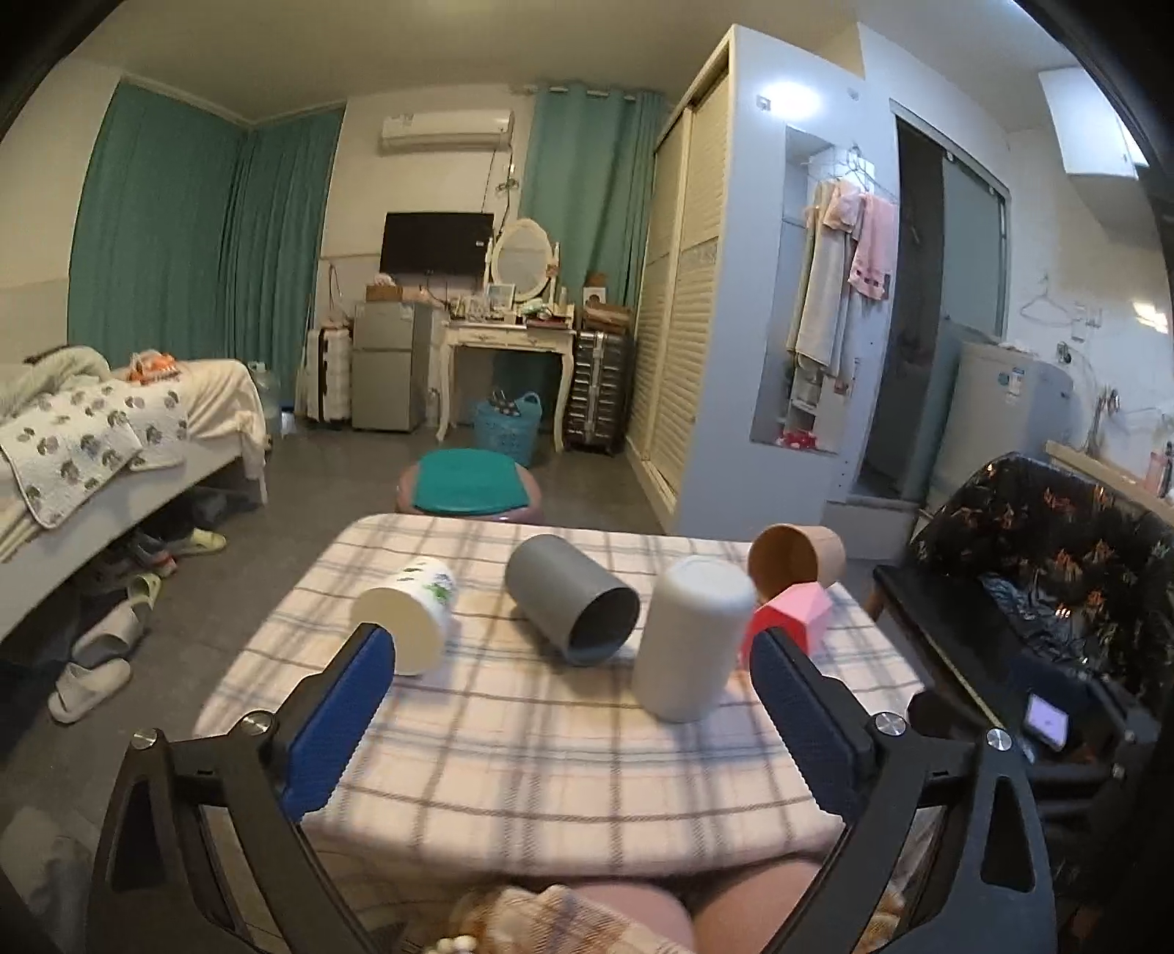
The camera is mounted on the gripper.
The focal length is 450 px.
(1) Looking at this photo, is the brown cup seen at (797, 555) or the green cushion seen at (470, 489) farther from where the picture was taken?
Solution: The green cushion
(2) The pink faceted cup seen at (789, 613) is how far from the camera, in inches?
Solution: 12.1 in
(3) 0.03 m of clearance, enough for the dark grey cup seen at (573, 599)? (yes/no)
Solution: No
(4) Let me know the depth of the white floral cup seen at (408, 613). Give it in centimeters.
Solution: 28.0 cm
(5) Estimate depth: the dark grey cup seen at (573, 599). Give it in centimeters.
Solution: 31.3 cm
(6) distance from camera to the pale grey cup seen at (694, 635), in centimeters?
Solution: 25.8 cm
